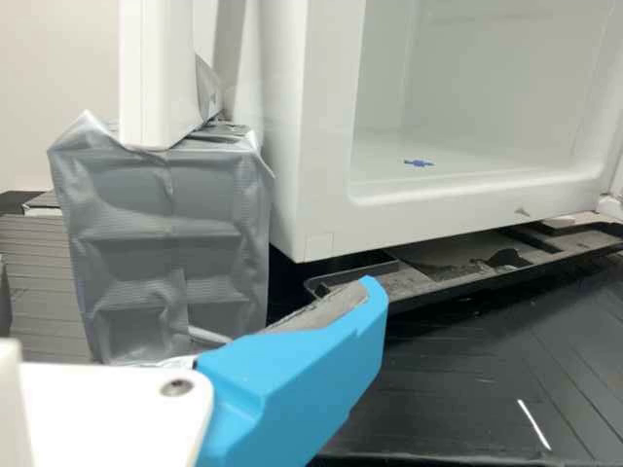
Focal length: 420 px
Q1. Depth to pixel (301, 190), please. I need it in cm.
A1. 22.8 cm

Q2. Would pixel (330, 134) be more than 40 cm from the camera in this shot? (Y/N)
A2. N

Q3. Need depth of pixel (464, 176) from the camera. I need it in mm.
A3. 311 mm

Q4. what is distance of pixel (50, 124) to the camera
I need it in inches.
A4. 31.6 in

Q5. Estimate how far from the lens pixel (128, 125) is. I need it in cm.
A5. 17.3 cm

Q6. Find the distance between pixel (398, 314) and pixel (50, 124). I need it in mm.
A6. 806 mm

